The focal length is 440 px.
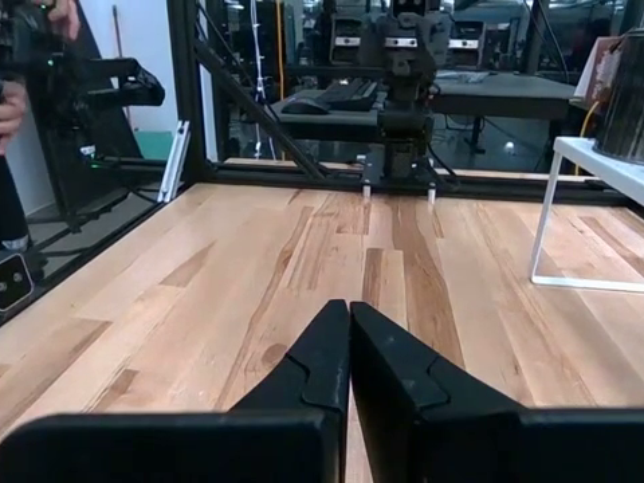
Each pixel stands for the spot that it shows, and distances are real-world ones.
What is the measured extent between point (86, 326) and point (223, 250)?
18.8 centimetres

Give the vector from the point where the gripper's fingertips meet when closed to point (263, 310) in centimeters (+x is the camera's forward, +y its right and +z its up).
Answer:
(30.8, -6.4, -4.7)

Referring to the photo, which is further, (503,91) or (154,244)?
(503,91)

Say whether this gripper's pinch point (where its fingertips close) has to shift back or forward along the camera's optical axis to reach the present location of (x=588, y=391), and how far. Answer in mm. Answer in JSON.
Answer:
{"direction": "forward", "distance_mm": 219}

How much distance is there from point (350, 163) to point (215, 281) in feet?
1.611

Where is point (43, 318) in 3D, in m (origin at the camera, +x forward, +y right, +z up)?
(0.393, -0.256, -0.071)

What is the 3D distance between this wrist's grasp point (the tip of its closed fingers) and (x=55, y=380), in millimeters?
310

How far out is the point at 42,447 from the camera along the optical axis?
0.113ft

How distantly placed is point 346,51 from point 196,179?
358 millimetres

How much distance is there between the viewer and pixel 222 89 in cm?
75.3

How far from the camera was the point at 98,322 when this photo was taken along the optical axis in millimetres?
391

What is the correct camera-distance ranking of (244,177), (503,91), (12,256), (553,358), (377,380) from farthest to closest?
(503,91) > (244,177) > (12,256) > (553,358) > (377,380)

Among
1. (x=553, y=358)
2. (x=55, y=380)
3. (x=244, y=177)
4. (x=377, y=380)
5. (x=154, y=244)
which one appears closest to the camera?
(x=377, y=380)

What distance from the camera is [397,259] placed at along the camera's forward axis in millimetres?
524

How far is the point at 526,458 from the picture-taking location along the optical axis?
0.121ft

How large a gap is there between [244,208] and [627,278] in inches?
19.69

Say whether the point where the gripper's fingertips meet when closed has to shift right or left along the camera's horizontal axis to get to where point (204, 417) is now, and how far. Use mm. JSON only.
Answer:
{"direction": "left", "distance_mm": 18}

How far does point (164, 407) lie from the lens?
0.301 m

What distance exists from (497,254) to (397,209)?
18.1 centimetres

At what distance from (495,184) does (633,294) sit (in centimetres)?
34.7

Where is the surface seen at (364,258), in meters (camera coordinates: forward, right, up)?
(0.526, 0.050, -0.020)

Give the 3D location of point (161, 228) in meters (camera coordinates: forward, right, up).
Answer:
(0.590, -0.218, 0.017)

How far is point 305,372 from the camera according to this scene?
6.8cm

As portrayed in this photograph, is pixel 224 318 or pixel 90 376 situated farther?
pixel 224 318

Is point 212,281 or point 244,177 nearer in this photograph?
point 212,281

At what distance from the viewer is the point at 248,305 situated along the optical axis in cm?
42.4

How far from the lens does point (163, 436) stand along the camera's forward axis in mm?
34
